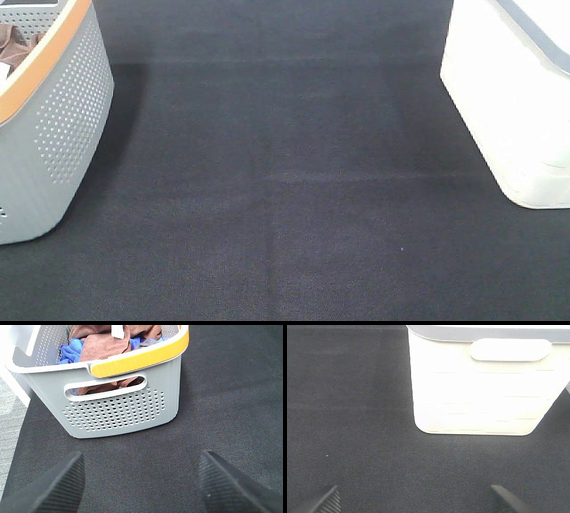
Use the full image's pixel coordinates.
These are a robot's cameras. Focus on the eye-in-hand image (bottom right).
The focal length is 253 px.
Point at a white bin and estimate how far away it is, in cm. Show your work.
Position in the image: (488, 385)
Edge pixels: (411, 380), (569, 380)
Apparent span = 569 - 411 = 158 px
True span ~ 21.0 cm
Depth = focal length * true span / apparent span = 253 * 21.0 / 158 = 33.6 cm
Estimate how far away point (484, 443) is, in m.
0.44
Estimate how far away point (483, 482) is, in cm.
39.3
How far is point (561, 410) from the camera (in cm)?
49.2
